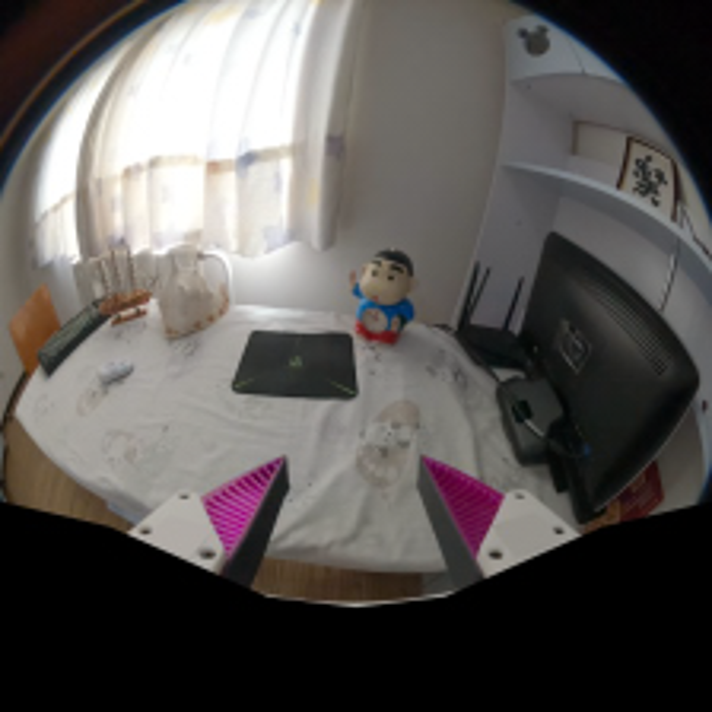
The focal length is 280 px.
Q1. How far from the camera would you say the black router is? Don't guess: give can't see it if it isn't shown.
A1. 712 mm

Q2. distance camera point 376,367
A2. 620 mm

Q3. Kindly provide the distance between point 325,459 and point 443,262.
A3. 761 mm

